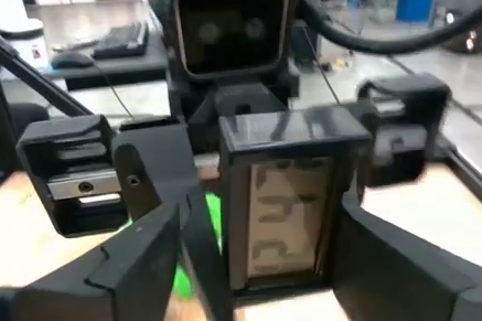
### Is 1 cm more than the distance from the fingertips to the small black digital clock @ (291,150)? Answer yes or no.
No.

